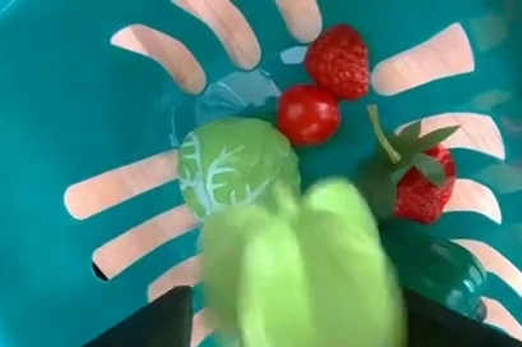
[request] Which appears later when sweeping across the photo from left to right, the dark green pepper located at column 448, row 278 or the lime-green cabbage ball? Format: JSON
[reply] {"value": "the dark green pepper"}
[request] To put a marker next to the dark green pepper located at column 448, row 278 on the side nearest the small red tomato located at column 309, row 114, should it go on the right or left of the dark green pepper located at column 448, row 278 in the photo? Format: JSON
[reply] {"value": "left"}
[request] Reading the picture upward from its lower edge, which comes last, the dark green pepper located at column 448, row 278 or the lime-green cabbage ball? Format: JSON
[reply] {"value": "the lime-green cabbage ball"}
